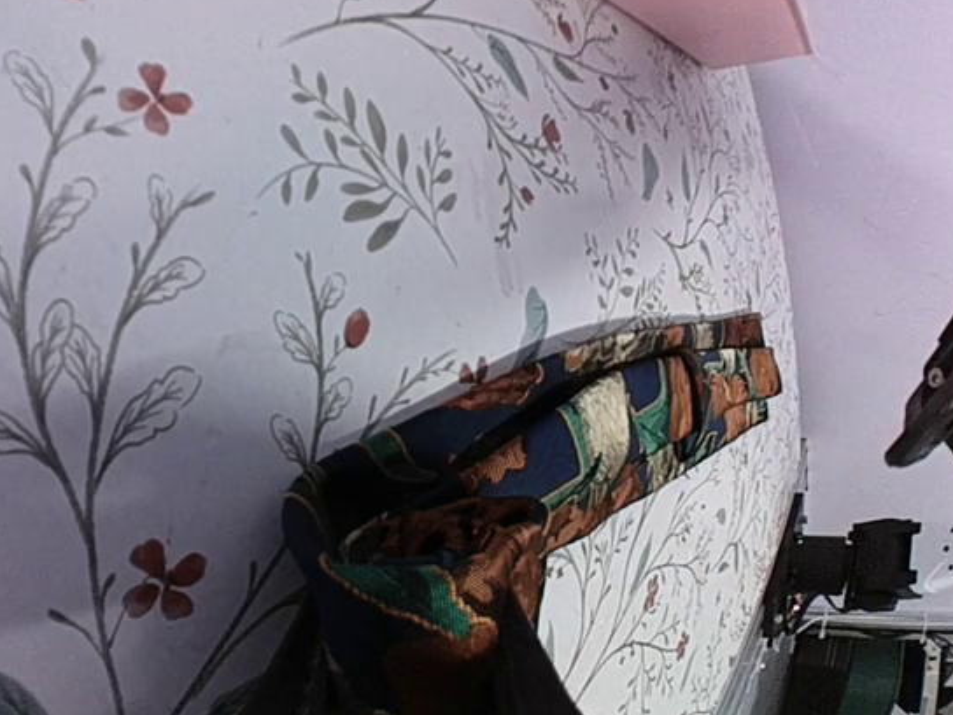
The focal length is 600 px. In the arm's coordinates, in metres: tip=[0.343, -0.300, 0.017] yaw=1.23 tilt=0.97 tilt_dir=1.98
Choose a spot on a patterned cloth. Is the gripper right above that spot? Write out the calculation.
Patterned cloth: pixel (452, 573)
Going straight down, the gripper lands at: (348, 584)
Gap right in the image ≈ -0.018 m, ignoring height (the point only appears right of the landing spot because of the viewpoint)
Gap up in the image ≈ 0.015 m
Image right, in the arm's axes = (cos(yaw), sin(yaw)) = (cos(1.23), sin(1.23)) = (0.334, 0.942)
Image up, in the arm's axes = (-sin(yaw), cos(yaw)) = (-0.942, 0.334)
Move = gap right × image right + gap up × image up = -0.018 × (0.334, 0.942) + 0.015 × (-0.942, 0.334) = (-0.020, -0.012) m
Goal = tip + move = (0.343, -0.300) + (-0.020, -0.012) = (0.323, -0.312) m
Length of the move = √((-0.020)² + (-0.012)²) = 0.023 m
Lined up (within 0.02 m)? 0.023 ≥ 0.02, so no
